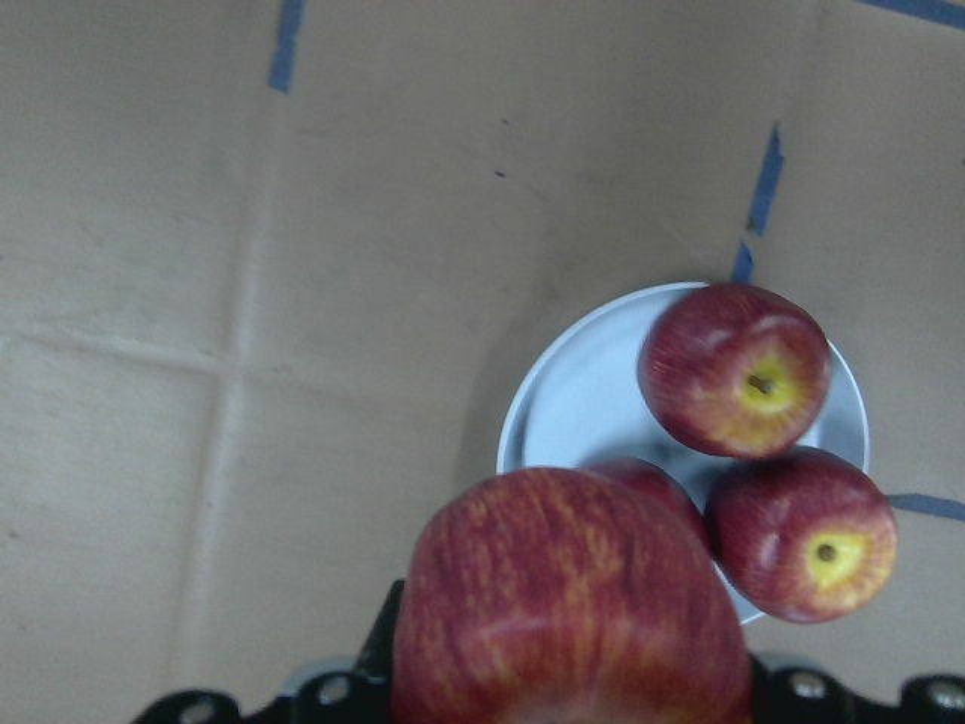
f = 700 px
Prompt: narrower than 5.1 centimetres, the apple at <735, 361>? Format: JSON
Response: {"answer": false}

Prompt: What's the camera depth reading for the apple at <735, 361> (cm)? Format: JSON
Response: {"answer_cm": 27.8}

